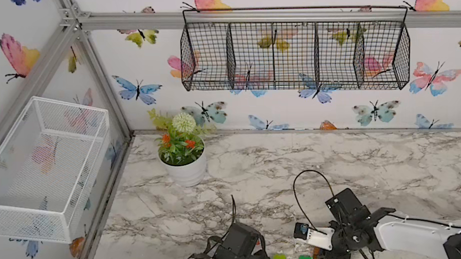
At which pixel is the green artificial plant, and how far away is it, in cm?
(181, 141), 98.8 cm
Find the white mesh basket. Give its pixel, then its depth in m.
(44, 171), 0.884 m
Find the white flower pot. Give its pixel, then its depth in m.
(187, 174), 1.046 m
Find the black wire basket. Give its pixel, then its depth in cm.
(300, 47), 99.0 cm
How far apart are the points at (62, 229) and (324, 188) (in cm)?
66.7
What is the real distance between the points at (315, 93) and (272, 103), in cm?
14.1
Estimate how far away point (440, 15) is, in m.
0.950
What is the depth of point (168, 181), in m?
1.110
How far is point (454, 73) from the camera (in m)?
1.114
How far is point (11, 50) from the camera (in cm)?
78.4
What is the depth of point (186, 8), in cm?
95.3
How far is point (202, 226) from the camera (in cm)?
101.3
